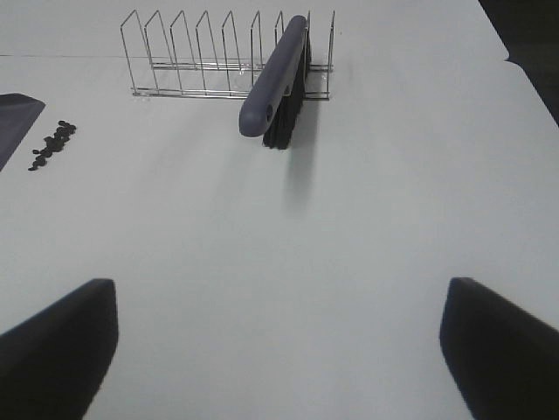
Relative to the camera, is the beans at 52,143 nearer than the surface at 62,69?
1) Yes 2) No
1
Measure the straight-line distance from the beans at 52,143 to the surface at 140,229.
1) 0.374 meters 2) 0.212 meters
2
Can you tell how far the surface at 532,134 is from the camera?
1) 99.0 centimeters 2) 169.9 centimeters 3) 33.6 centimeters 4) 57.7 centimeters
4
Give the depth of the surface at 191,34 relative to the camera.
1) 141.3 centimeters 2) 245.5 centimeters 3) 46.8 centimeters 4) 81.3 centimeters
4
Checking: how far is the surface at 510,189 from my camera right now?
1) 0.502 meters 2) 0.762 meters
1
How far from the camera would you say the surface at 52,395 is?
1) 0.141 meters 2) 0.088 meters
2
